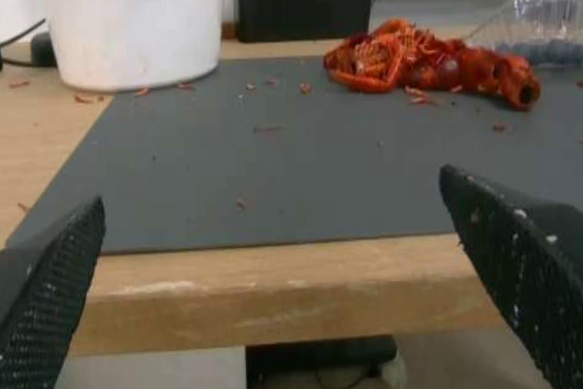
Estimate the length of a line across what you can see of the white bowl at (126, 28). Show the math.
Actual size ≈ 18.2 cm
Endpoints: (50, 33), (220, 24)
Size in pixels = sqrt((220 - 50)^2 + (33 - 24)^2) = 170 px
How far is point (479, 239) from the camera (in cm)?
10.0
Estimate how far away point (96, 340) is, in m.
0.173
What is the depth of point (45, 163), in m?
0.280
